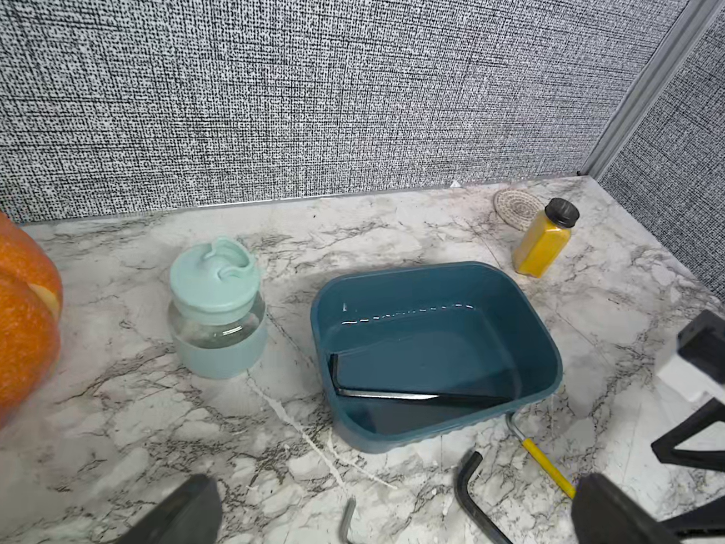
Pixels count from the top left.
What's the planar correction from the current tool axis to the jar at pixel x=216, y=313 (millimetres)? The sideways and vertical offset from the gripper's axis to the jar at pixel x=216, y=313 is 131 mm to the left and 63 mm down.
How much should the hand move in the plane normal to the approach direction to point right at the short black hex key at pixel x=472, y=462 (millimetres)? Shift 79 mm to the right and 213 mm down.
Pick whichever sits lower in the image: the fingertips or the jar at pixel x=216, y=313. The fingertips are lower in the image.
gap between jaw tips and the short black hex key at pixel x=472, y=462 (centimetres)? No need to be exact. My estimate: 29 cm.
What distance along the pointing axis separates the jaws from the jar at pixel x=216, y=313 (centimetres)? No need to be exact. 18 cm or so.
